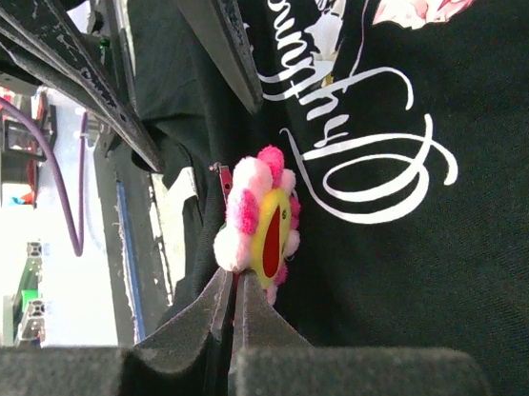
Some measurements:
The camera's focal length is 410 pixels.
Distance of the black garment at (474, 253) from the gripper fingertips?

about 7.7cm

